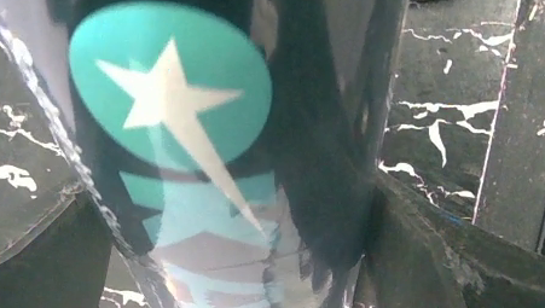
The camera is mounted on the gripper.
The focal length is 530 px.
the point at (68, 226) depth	4.2 in
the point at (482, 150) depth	10.8 in
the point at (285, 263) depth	4.0 in
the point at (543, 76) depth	10.4 in
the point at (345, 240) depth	4.4 in
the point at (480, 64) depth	10.5 in
